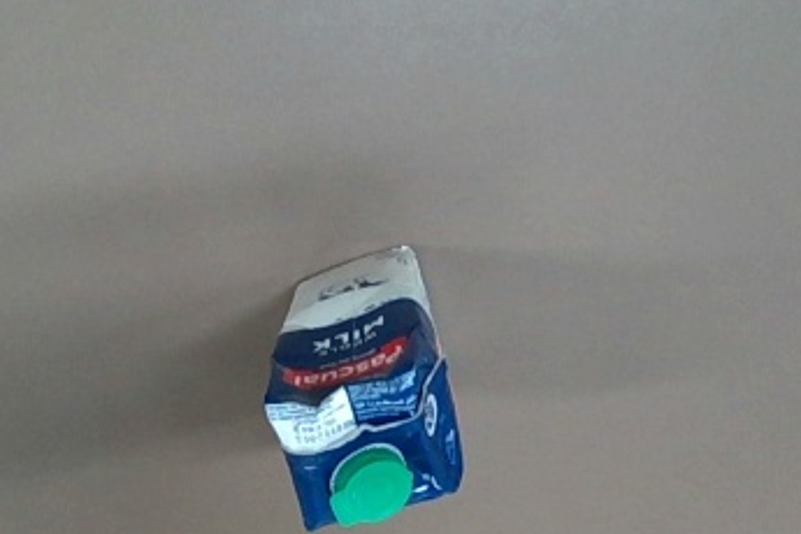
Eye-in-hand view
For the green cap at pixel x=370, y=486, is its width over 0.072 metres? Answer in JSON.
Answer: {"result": false}
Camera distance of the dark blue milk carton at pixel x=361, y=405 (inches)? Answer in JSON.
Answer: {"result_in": 14.0}
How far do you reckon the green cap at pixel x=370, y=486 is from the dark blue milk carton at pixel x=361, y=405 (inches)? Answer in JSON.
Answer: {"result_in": 1.3}
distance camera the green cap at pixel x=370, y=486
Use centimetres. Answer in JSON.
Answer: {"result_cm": 36.4}
